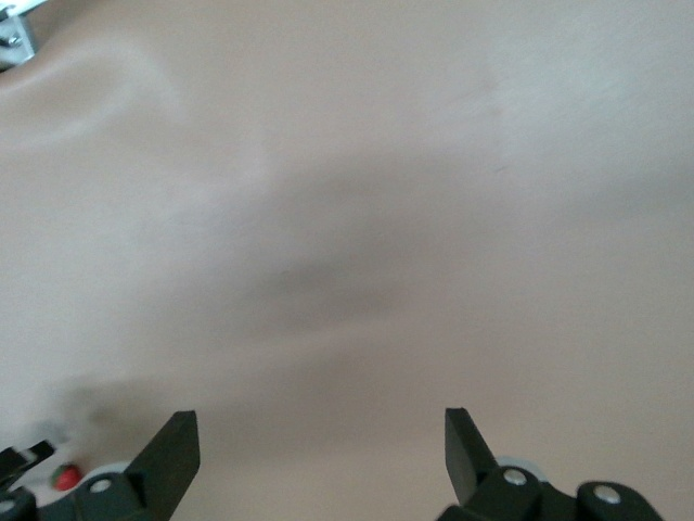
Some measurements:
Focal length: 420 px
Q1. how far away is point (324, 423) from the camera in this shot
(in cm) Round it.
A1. About 47 centimetres.

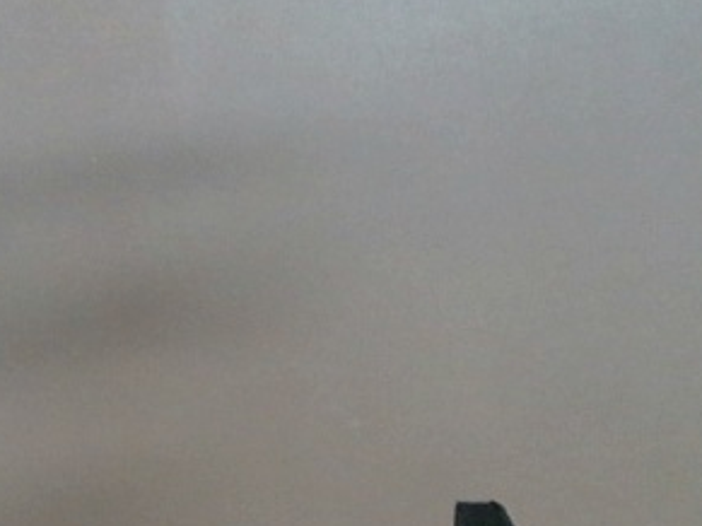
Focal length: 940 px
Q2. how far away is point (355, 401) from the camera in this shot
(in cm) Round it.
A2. About 65 centimetres.

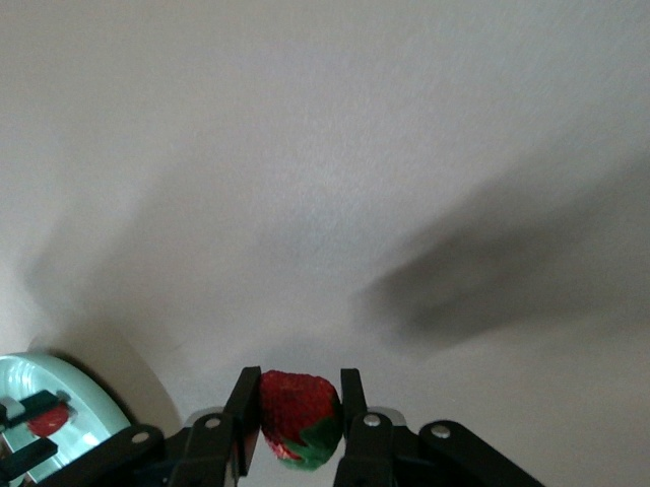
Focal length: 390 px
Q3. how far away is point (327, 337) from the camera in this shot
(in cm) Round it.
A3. About 21 centimetres.

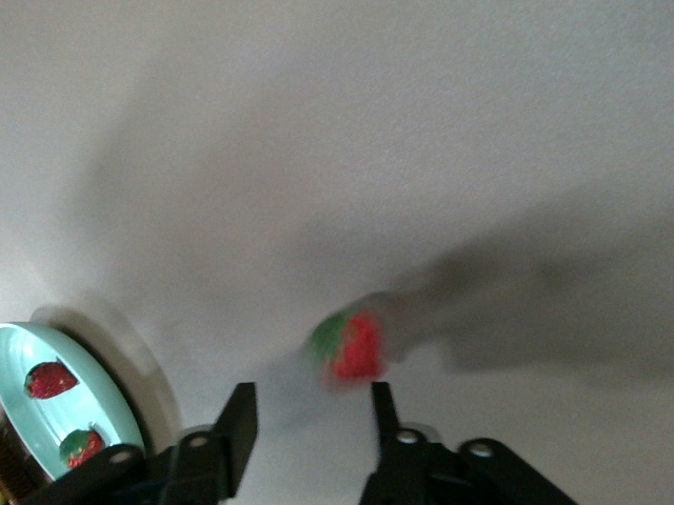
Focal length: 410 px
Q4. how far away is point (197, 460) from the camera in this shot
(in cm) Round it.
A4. About 11 centimetres.

